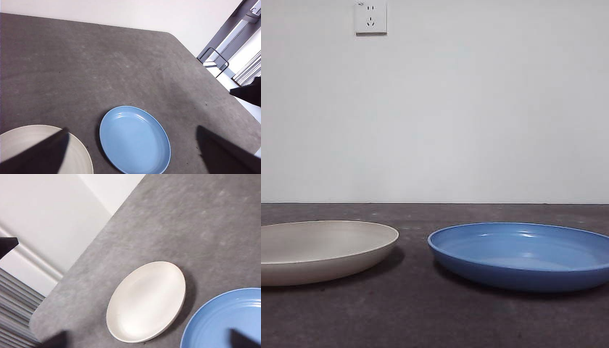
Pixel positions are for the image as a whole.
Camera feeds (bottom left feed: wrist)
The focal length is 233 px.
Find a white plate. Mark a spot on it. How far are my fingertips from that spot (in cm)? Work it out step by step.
Where the fingertips would meet: pixel (150, 336), depth ≈ 12.3 cm
White plate: pixel (146, 301), depth ≈ 51.5 cm
Forward = object depth - fingertip depth = 51.5 - 12.3 = 39.2 cm
Right of the fingertips ≈ -0.6 cm
Down from the fingertips ≈ 1.7 cm
Distance = sqrt(forward^2 + right^2 + down^2) = sqrt(39.2^2 + (-0.6)^2 + 1.7^2) = 39.2 cm
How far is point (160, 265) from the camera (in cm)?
53.6
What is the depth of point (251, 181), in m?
0.549
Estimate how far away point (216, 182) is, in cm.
62.4
